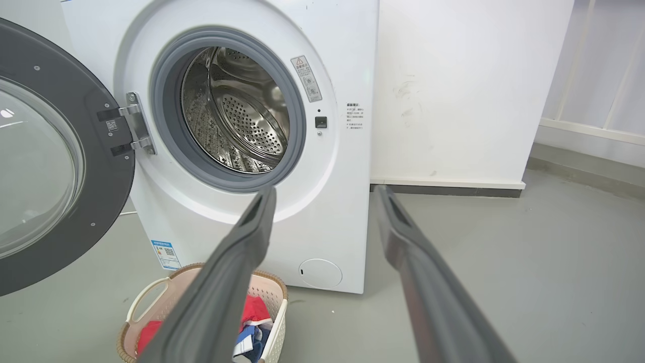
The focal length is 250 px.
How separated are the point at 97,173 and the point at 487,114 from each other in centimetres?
120.2

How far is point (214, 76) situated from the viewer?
839mm

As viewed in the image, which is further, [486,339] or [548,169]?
[548,169]

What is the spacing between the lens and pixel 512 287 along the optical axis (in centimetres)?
67.1

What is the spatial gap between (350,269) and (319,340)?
0.582ft

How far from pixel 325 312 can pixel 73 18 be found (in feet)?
2.766

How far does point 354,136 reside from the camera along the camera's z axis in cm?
45.8

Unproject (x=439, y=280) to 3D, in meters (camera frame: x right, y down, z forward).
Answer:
(0.032, 0.028, 0.066)

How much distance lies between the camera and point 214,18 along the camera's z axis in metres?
0.427

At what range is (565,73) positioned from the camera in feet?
3.725

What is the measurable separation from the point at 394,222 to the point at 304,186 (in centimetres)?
46.3

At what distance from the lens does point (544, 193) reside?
1.080 meters

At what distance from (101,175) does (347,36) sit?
0.543 metres

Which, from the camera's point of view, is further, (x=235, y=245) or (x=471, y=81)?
(x=471, y=81)

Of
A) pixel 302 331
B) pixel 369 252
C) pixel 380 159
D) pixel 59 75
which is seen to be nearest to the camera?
pixel 59 75

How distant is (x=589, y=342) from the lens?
1.703 feet

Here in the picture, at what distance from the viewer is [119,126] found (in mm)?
505

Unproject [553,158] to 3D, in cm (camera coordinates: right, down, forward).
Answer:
(121.4, -10.6, 124.7)

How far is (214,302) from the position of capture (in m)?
0.064

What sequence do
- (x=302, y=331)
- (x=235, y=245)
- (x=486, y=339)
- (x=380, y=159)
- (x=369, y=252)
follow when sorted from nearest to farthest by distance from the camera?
(x=486, y=339), (x=235, y=245), (x=302, y=331), (x=369, y=252), (x=380, y=159)

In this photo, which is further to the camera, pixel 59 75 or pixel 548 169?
pixel 548 169

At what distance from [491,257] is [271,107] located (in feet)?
2.875

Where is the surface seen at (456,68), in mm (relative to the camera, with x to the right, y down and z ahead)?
(495, -399, 889)
